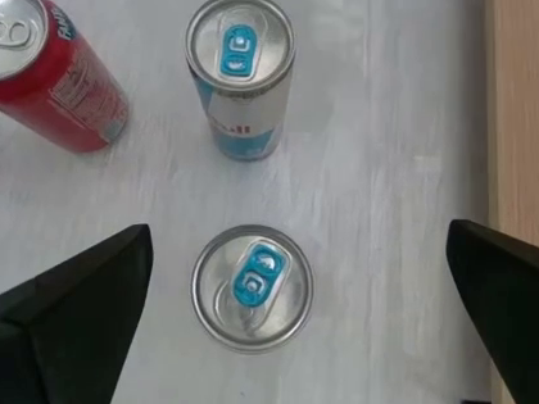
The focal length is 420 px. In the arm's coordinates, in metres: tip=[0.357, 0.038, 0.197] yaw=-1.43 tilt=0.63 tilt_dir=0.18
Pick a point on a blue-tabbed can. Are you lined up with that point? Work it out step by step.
Blue-tabbed can: pixel (250, 284)
Where the gripper would land if lowered vertically: (290, 267)
Error right in the picture ≈ -0.016 m
Error up in the picture ≈ -0.007 m
Picture right, in the arm's axes = (cos(yaw), sin(yaw)) = (cos(-1.43), sin(-1.43)) = (0.140, -0.990)
Picture up, in the arm's axes = (-sin(yaw), cos(yaw)) = (0.990, 0.140)
Move = error right × picture right + error up × picture up = -0.016 × (0.140, -0.990) + (-0.007) × (0.990, 0.140) = (-0.009, 0.015) m
Target = tip + move = (0.357, 0.038) + (-0.009, 0.015) = (0.348, 0.053) m
Distance to move = √((-0.009)² + 0.015²) = 0.017 m
Lined up (within 0.02 m)? 0.017 < 0.02, so yes
